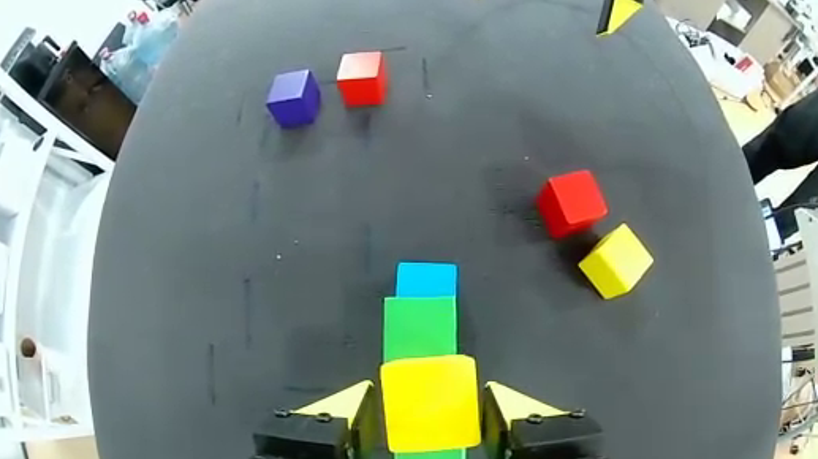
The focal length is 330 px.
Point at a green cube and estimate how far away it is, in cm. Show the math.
Location: (421, 325)
Opposite edges: (383, 330), (456, 330)
Apparent size = 456 - 383 = 73 px
Physical size ~ 3.1 cm
Depth = focal length * physical size / apparent size = 330 * 3.1 / 73 = 14.0 cm
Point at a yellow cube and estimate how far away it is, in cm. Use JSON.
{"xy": [432, 396], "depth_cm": 10.0}
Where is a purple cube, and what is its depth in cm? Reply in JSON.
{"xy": [295, 95], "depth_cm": 20.3}
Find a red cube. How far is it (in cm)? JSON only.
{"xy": [361, 78], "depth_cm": 20.7}
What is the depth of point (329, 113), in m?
0.235
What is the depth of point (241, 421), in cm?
18.0
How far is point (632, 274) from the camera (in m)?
0.170
